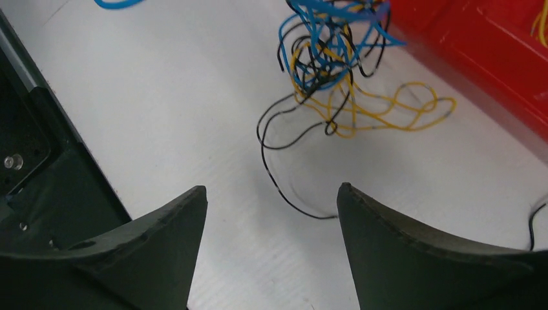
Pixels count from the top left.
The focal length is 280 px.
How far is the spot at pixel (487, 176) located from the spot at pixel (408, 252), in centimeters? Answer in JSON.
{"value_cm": 13.3}
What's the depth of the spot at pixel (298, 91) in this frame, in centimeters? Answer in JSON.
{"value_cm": 19.0}
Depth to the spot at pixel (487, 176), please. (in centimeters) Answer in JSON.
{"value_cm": 16.5}
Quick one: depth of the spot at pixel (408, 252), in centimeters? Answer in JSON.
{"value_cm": 7.2}
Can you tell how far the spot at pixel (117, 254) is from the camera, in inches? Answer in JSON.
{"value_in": 2.6}
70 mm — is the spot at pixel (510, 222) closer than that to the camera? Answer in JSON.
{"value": false}
